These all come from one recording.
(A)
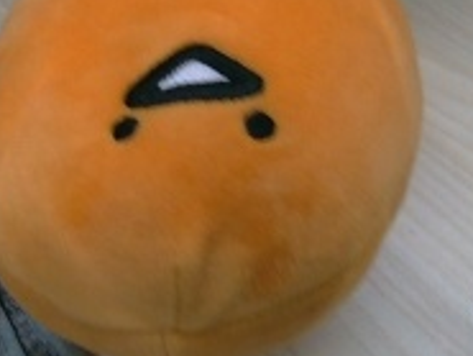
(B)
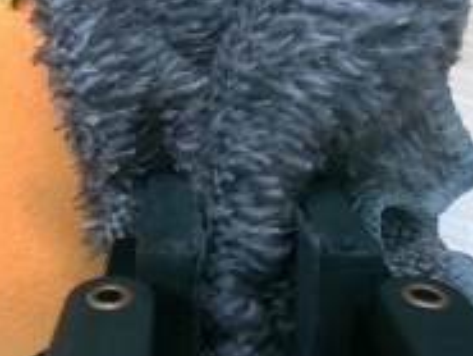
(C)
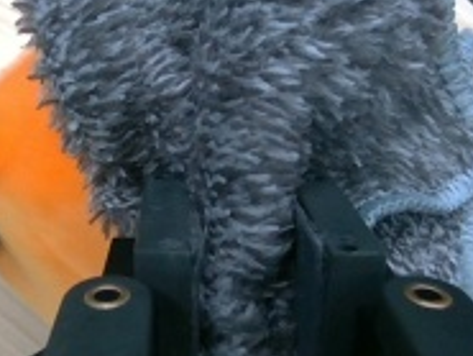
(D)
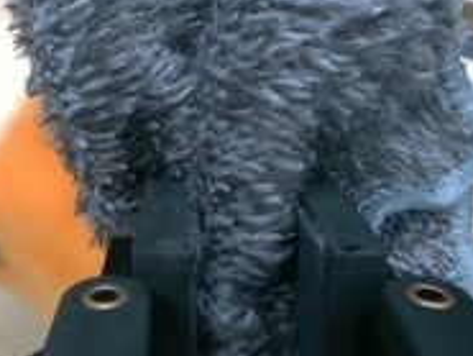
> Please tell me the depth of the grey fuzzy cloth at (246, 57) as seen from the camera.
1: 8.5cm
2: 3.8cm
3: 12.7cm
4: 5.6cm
1
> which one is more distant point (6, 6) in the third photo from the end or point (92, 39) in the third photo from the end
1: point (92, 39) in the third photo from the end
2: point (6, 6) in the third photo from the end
2
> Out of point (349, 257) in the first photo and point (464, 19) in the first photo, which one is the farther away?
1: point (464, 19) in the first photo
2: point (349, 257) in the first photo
1
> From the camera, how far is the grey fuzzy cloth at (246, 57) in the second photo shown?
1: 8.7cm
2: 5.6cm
1
